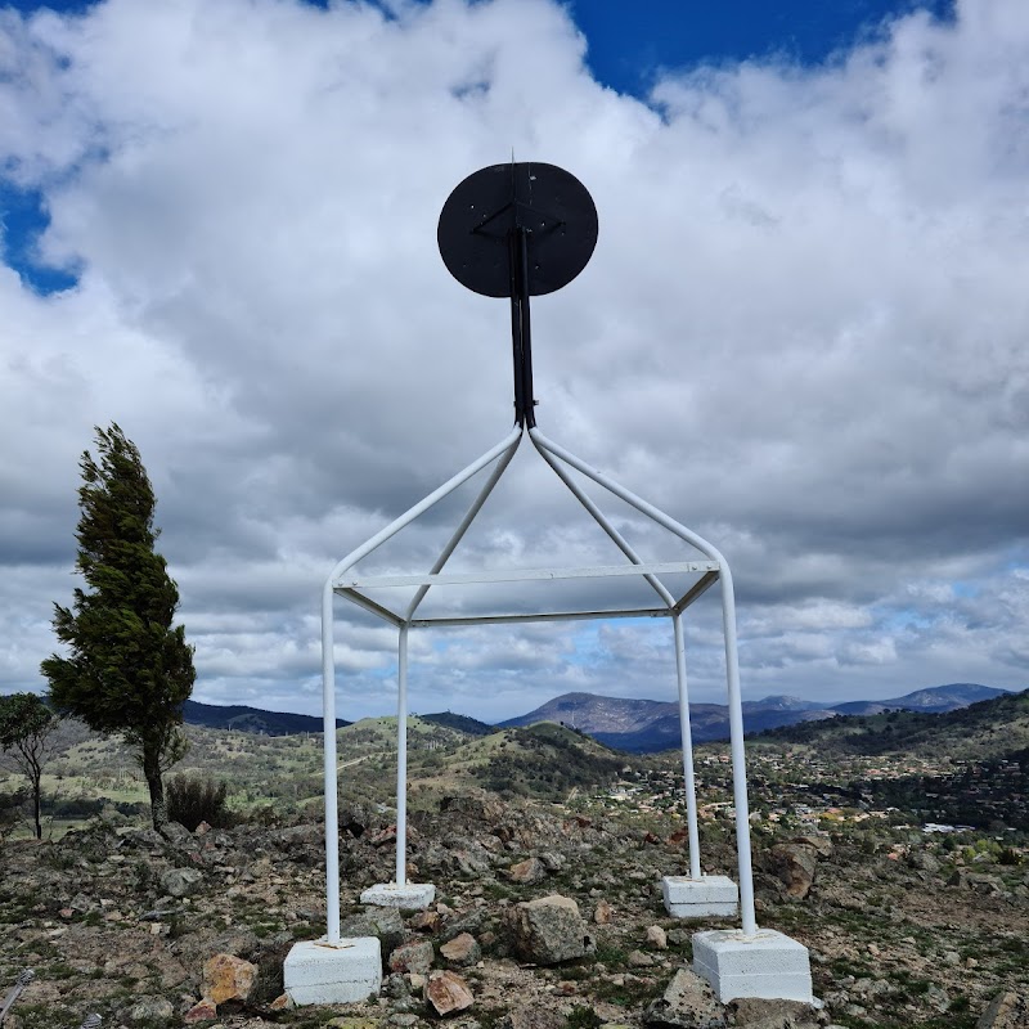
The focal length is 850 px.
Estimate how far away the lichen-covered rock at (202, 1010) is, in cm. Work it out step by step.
Endpoints: (184, 1015), (217, 1015)
Actual size ≈ 30.9 cm
Apparent size = 217 − 184 = 33 px
Distance from the camera = focal length × actual size / apparent size = 850 × 30.9 / 33 = 795.9 cm
